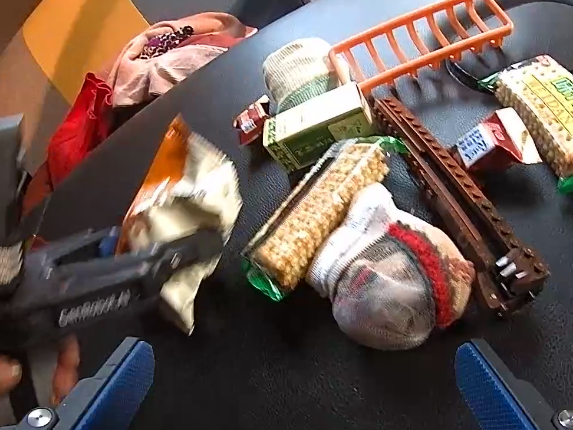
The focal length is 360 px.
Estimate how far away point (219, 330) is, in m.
0.215
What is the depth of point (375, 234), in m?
0.151
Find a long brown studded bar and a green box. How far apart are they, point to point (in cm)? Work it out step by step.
Long brown studded bar: at (458, 197), depth: about 16.2 cm
Green box: at (317, 127), depth: about 22.3 cm
Offset across the image: about 8.3 cm
Depth offset = 22.3 - 16.2 = 6.1 cm
Distance = sqrt(offset across the image^2 + depth offset^2) = sqrt(8.3^2 + 6.1^2) = 10.3 cm
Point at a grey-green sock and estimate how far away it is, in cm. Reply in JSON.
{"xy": [299, 74], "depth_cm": 25.7}
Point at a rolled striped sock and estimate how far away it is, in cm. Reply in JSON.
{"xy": [388, 286], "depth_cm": 13.1}
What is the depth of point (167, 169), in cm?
22.0
